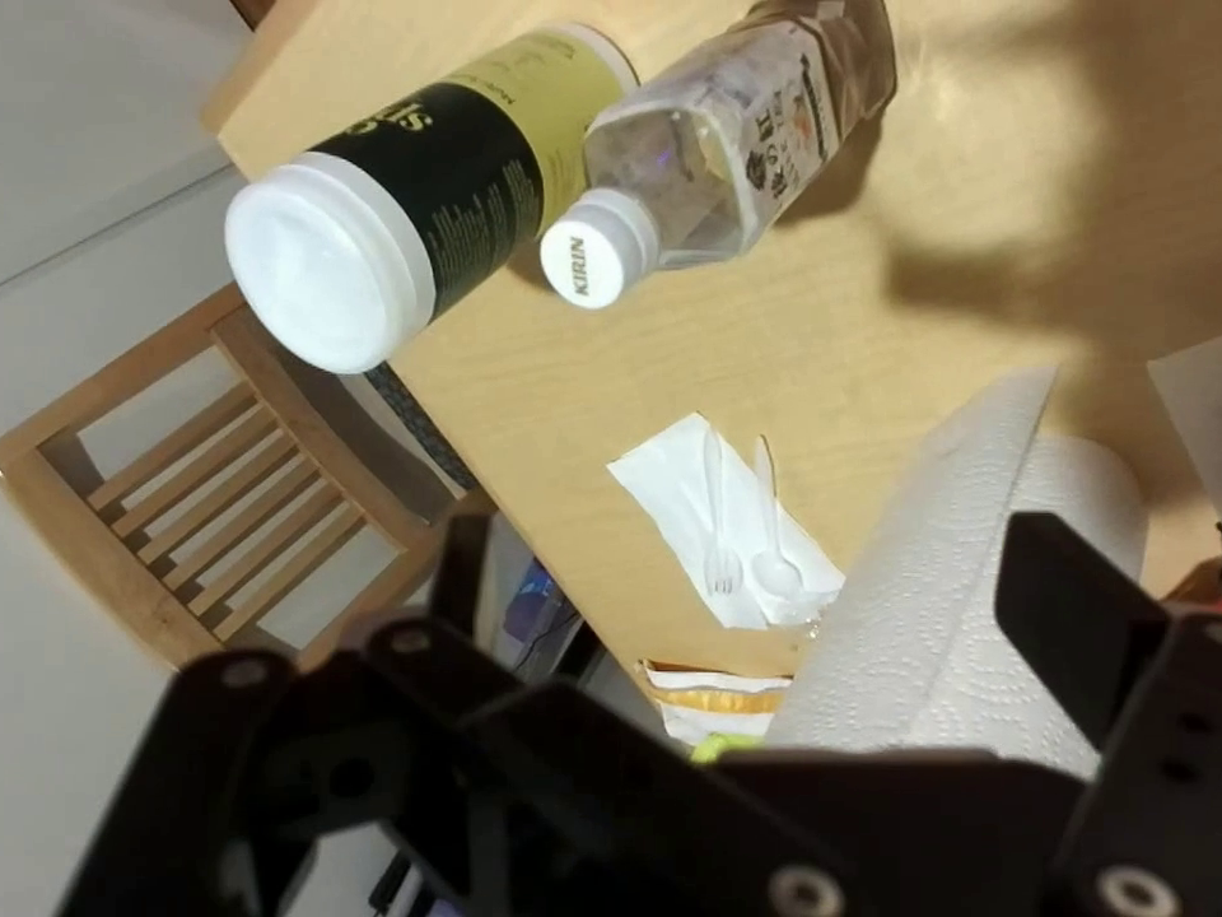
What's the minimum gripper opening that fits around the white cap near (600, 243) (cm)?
4 centimeters

